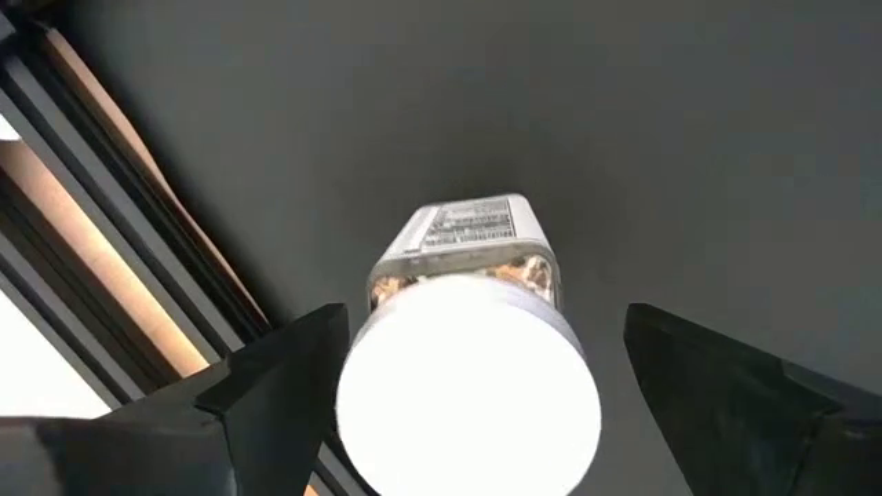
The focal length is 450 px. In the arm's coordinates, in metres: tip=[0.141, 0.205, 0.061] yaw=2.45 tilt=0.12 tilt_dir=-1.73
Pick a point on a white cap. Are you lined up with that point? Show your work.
White cap: at (469, 408)
Spot straight below the gripper: (486, 330)
Gap right in the image ≈ -0.003 m
Gap up in the image ≈ 0.003 m
Image right, in the arm's axes = (cos(yaw), sin(yaw)) = (cos(2.45), sin(2.45)) = (-0.770, 0.638)
Image up, in the arm's axes = (-sin(yaw), cos(yaw)) = (-0.638, -0.770)
Move = gap right × image right + gap up × image up = -0.003 × (-0.770, 0.638) + 0.003 × (-0.638, -0.770) = (0.000, -0.004) m
Goal = tip + move = (0.141, 0.205) + (0.000, -0.004) = (0.141, 0.201) m
Distance to move = √(0.000² + (-0.004)²) = 0.004 m
Lined up (within 0.02 m)? 0.004 < 0.02, so yes
